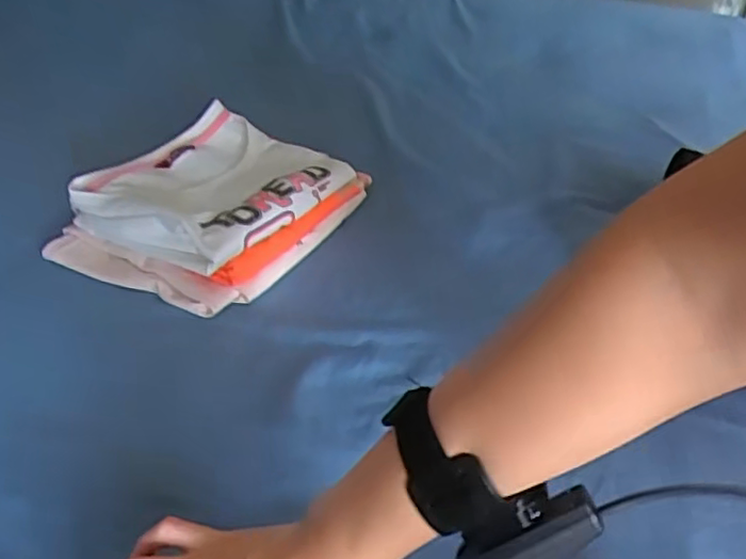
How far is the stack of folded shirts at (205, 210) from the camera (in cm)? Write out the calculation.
Edges: (43, 256), (370, 178)
Real size ≈ 35.0 cm
Apparent size = sqrt((370 - 43)^2 + (256 - 178)^2) = 336 px
Focal length ≈ 680 px
Depth = focal length * real size / apparent size = 680 * 35.0 / 336 = 70.8 cm
